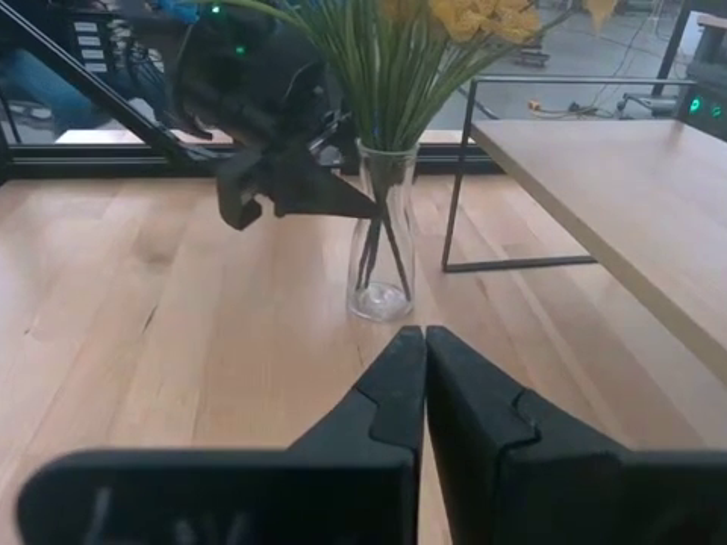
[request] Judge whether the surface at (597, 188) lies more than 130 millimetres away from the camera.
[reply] Yes
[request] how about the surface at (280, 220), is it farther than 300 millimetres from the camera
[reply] Yes
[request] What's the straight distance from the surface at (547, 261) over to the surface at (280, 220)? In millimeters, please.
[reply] 285
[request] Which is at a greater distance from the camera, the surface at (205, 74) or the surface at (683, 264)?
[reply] surface at (205, 74)
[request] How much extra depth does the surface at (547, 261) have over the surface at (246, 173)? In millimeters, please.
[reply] 164
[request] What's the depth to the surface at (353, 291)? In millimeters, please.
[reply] 412
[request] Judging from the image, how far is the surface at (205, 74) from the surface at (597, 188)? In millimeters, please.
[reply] 261
